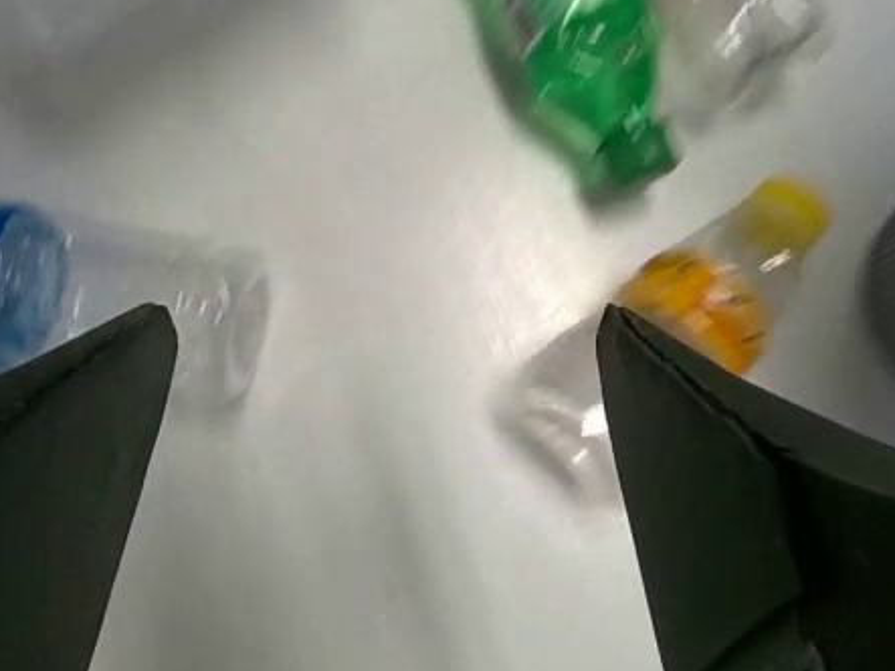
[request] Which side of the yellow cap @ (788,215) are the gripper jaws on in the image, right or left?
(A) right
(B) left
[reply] (B) left
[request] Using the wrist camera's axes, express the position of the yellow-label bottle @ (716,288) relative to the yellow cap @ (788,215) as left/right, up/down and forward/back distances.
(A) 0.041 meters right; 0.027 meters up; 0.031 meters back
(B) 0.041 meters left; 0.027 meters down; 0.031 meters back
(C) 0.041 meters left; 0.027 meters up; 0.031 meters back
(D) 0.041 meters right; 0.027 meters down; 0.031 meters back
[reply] (B) 0.041 meters left; 0.027 meters down; 0.031 meters back
